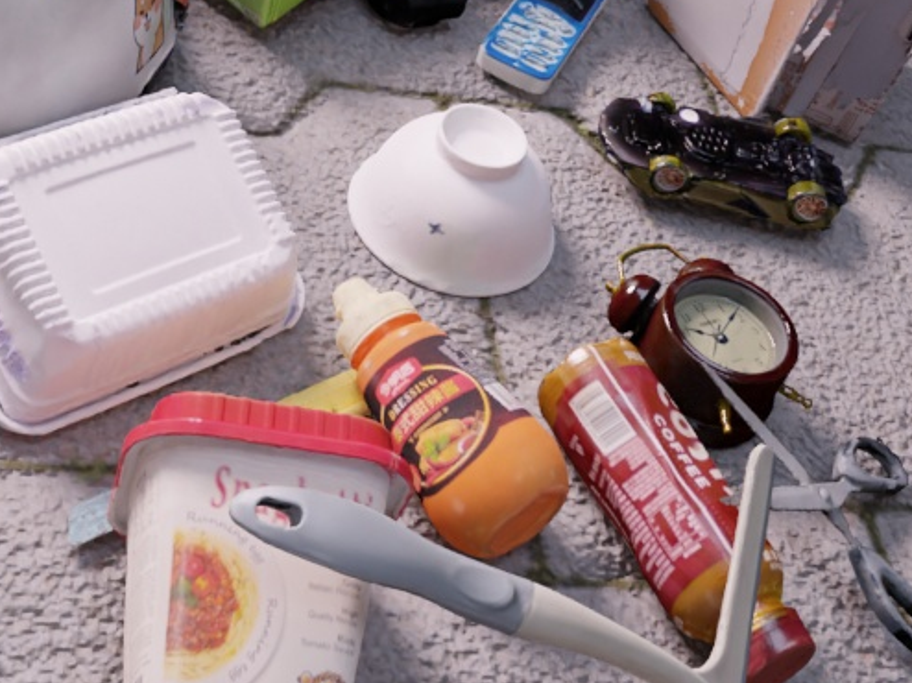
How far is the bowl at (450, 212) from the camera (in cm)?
91.5
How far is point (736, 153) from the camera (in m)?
0.984
